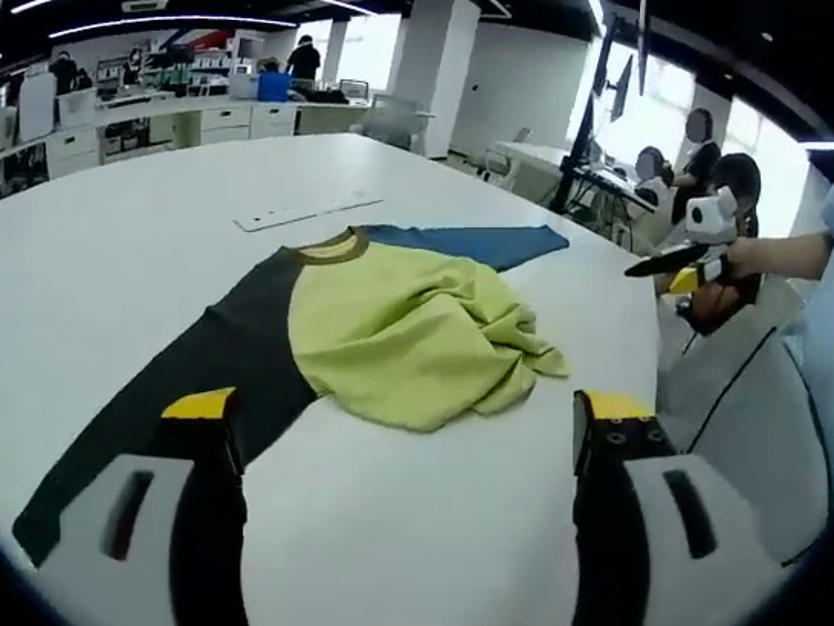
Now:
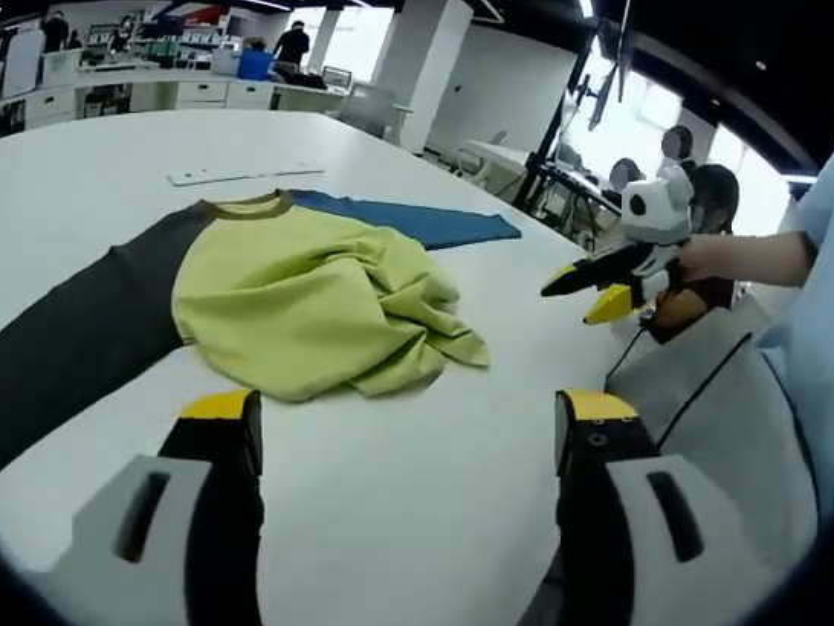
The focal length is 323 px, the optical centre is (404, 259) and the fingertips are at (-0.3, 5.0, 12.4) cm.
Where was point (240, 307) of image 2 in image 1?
[361, 355]
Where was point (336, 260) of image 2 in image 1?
[433, 298]
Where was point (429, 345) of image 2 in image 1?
[524, 365]
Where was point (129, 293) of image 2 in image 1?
[242, 355]
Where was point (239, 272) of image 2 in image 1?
[348, 321]
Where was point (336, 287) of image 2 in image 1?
[447, 327]
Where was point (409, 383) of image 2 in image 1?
[515, 400]
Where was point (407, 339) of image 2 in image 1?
[511, 364]
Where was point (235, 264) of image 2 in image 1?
[341, 313]
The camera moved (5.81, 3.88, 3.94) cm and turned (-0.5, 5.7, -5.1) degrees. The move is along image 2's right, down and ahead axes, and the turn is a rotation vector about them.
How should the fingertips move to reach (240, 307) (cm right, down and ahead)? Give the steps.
Match in image 1: (361, 355)
Lens distortion: too large to triangulate
Depth ≈ 21.8 cm
Right of the camera ≈ -12.2 cm
Down from the camera ≈ 3.6 cm
From the fingertips = (right, down, depth) - fingertips = (-12.2, 3.6, 21.8) - (-0.3, 5.0, 12.4) = (-11.9, -1.4, 9.4) cm
Between the fingers? no
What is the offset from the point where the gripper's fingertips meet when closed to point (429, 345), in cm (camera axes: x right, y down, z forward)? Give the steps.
Match in image 1: (524, 365)
Lens distortion: too large to triangulate
Depth ≈ 25.4 cm
Right of the camera ≈ 2.1 cm
Down from the camera ≈ 6.9 cm
From the fingertips = (right, down, depth) - fingertips = (2.1, 6.9, 25.4) - (-0.3, 5.0, 12.4) = (2.4, 1.9, 13.0) cm
Between the fingers? no
